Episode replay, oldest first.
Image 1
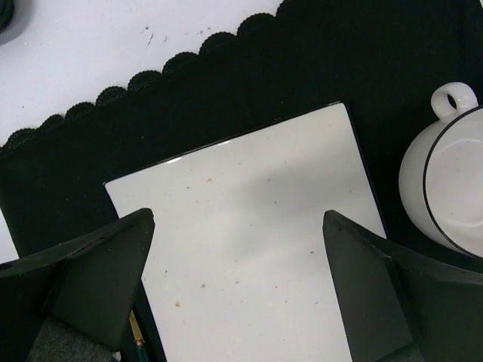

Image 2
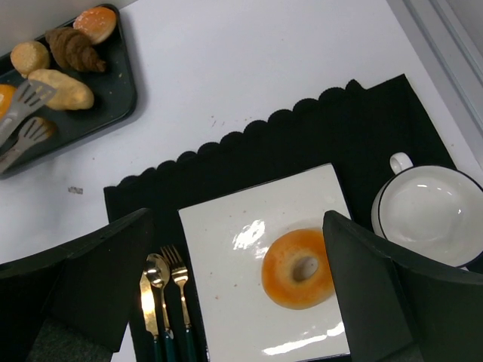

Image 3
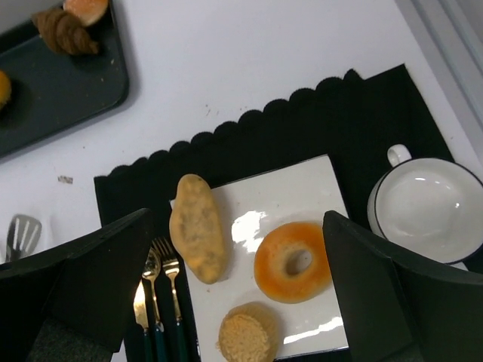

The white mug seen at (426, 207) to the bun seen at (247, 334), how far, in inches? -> The distance is about 9.3 inches.
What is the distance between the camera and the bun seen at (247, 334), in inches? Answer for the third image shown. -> The bun seen at (247, 334) sits about 12.2 inches away.
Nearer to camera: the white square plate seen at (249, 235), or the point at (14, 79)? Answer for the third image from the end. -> That's the white square plate seen at (249, 235).
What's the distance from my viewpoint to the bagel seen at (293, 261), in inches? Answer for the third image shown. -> Approximately 12.8 inches.
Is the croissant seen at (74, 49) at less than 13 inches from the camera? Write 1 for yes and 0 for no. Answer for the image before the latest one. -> 0
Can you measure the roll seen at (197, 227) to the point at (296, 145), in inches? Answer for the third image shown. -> I'd say 6.4 inches.
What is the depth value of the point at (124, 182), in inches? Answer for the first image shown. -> About 10.0 inches.
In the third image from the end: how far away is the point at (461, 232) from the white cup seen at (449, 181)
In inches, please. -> About 1.6 inches.
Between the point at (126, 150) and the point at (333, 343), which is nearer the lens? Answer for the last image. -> The point at (333, 343) is nearer the lens.
